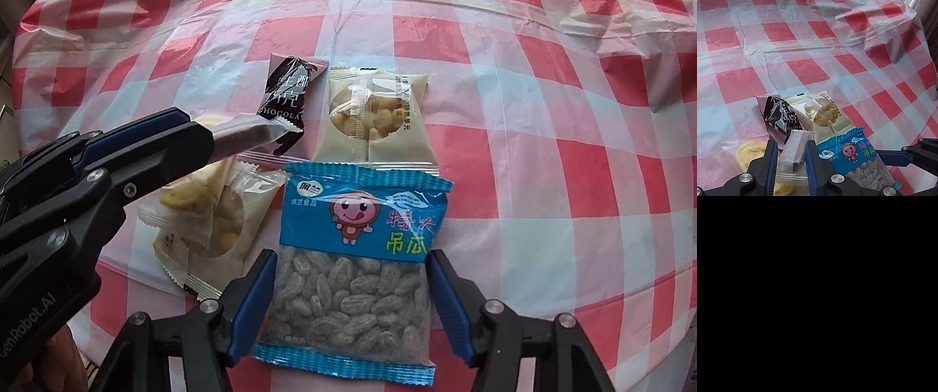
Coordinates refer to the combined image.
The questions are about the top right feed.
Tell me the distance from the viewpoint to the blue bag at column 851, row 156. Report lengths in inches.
6.8 in
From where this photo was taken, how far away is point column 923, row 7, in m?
0.886 m
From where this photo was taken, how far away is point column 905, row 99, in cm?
34.4 cm
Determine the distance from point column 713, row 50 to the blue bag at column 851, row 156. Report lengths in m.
0.245 m
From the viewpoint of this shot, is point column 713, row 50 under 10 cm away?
no
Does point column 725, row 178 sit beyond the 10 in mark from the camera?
no
